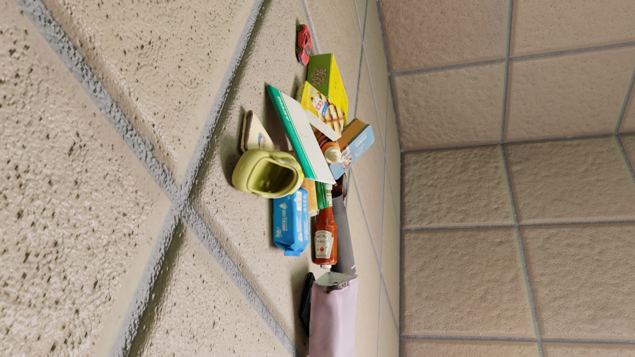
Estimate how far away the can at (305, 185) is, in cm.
99.6
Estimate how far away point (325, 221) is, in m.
1.130
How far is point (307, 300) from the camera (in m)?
1.059
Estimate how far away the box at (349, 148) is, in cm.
126.4
